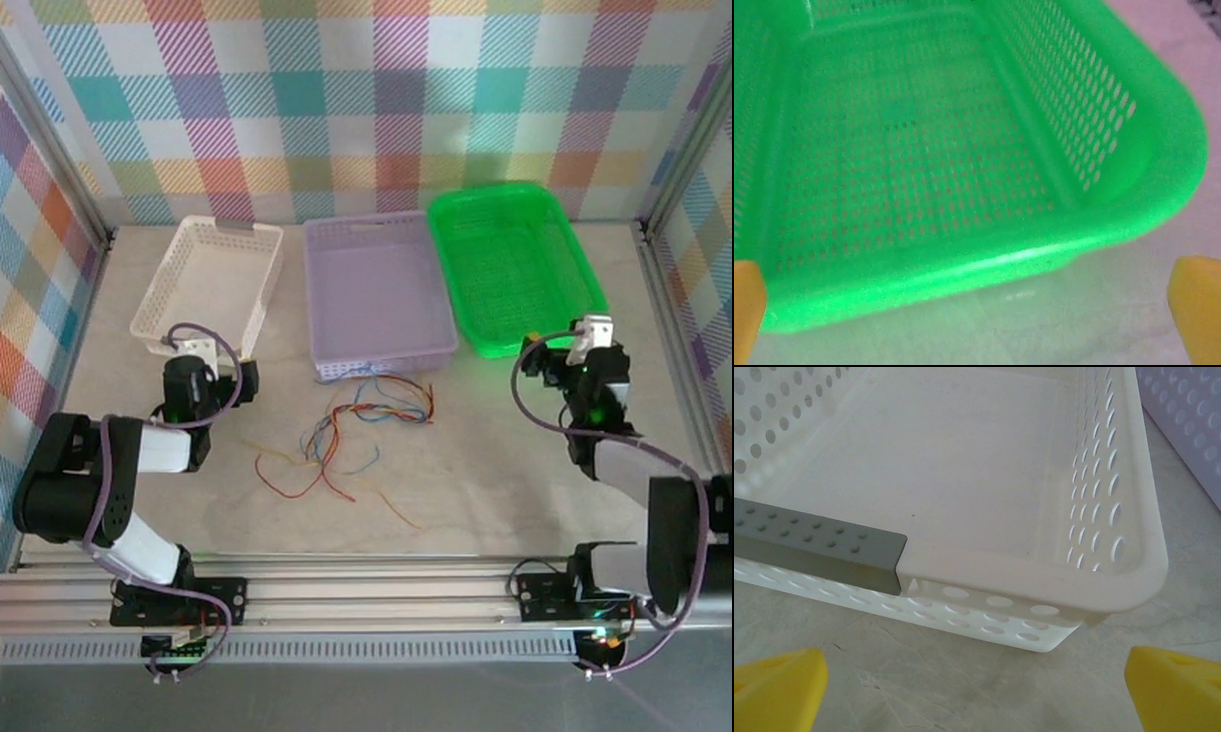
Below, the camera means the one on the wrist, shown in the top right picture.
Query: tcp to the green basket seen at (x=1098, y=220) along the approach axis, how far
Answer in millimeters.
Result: 41 millimeters
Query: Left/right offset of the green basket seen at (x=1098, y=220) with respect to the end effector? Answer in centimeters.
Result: 4.5 centimeters to the right
